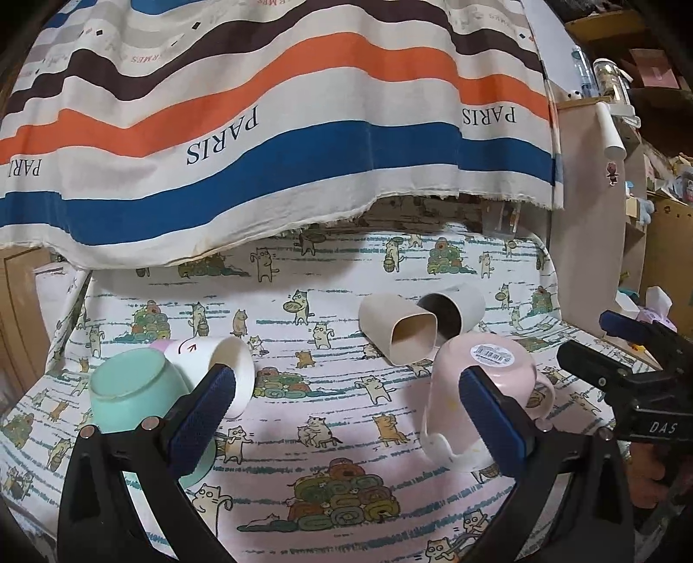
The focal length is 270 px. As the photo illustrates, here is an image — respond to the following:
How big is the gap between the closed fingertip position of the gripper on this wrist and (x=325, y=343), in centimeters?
25.9

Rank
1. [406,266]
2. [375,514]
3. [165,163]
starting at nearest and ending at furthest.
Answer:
[375,514], [165,163], [406,266]

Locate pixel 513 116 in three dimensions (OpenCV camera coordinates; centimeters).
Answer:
(30.8, -31.5, 33.6)

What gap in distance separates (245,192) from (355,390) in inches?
9.77

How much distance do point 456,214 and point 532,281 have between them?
24.6cm

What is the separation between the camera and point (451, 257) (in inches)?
17.35

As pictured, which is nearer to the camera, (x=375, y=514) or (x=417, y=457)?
(x=375, y=514)

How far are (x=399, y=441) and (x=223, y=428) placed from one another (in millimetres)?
162

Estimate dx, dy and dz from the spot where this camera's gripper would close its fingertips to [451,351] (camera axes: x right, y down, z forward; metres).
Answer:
(0.078, 0.011, 0.049)

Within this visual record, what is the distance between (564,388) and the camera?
238mm

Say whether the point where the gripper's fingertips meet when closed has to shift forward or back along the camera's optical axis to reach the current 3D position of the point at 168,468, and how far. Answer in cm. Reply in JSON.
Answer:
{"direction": "back", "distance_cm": 8.0}

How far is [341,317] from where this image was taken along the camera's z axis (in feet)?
1.35

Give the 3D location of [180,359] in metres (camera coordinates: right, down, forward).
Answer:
(-0.148, 0.063, 0.201)

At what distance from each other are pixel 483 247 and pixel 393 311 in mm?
257

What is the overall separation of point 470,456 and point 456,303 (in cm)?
21.7

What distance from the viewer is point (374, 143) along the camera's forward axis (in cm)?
32.6

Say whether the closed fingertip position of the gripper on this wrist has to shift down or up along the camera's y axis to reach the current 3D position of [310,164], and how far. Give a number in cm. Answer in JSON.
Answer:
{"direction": "up", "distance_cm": 16.8}

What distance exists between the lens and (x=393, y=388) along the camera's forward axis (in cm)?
28.0

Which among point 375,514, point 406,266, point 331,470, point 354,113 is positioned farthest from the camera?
point 406,266

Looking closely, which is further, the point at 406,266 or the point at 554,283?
the point at 554,283

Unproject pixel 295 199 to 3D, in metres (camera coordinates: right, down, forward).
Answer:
(-0.053, -0.096, 0.271)

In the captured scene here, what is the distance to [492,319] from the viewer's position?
18.21 inches

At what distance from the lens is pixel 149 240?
0.27 meters

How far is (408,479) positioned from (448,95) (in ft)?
1.56

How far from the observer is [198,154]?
29.0cm

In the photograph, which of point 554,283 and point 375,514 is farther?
point 554,283

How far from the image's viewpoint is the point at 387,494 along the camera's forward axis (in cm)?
15.0
